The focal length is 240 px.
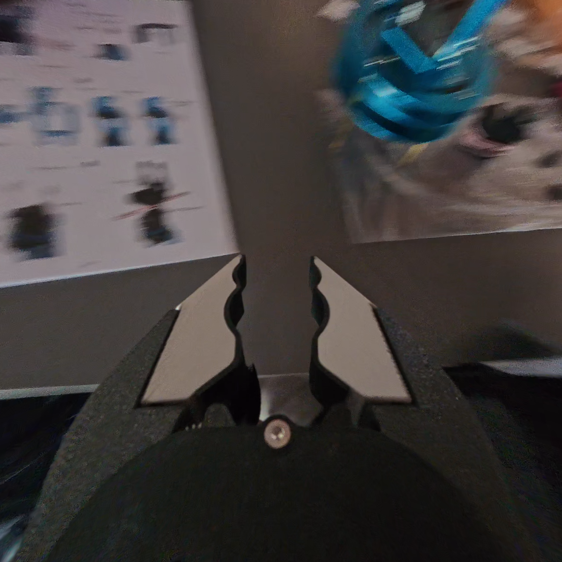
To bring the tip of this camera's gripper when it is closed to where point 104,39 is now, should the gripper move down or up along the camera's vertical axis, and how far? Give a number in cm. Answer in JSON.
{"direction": "up", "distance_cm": 21.3}

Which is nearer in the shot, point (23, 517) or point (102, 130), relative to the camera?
point (102, 130)

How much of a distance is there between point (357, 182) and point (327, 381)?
0.214 metres

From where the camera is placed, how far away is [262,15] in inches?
10.38

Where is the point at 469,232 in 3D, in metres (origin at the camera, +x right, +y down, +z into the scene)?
(0.190, -0.048, 0.237)

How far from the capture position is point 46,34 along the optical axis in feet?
0.697

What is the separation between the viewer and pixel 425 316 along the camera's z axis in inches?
8.22

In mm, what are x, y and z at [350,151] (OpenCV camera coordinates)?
(71, -132, 239)

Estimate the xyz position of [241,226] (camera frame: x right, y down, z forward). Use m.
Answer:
(-0.034, -0.046, 0.203)

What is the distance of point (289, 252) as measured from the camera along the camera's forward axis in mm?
204

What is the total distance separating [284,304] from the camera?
19.3 cm

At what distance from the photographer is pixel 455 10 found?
0.152 meters

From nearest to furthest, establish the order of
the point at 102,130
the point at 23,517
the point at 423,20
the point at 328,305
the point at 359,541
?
the point at 359,541
the point at 328,305
the point at 423,20
the point at 102,130
the point at 23,517

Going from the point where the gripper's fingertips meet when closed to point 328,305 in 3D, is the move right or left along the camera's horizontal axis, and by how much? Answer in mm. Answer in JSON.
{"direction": "right", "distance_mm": 19}

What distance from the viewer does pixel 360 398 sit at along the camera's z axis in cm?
6.3

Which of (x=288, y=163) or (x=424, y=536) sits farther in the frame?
(x=288, y=163)

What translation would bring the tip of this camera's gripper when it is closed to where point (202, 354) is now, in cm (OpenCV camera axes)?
(-2.5, 3.7, -7.9)

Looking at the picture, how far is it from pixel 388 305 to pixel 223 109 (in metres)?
0.240

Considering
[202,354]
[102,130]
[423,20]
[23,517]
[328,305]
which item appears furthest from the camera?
[23,517]

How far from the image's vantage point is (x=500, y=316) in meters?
0.220

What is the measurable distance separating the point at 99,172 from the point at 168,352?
7.79 inches

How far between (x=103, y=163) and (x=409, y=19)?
0.821 feet

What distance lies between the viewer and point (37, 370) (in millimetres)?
157

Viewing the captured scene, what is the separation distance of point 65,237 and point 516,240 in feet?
1.350

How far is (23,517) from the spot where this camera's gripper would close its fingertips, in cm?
56.1

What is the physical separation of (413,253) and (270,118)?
0.191 meters
